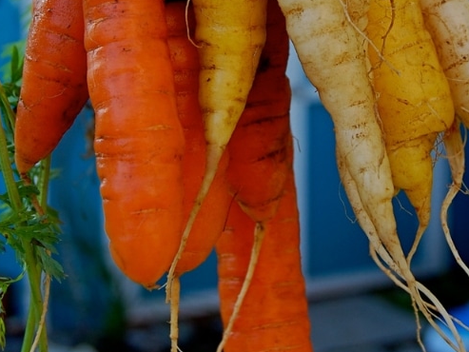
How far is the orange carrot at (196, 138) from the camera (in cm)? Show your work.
Edge pixels: (184, 3), (196, 267)
True size ≈ 8.0 cm
Size in the image = √((196 - 184)² + (267 - 3)²) = 264 px
Focal length ≈ 1420 px
Distance = focal length × true size / size in the image = 1420 × 8.0 / 264 = 43.0 cm
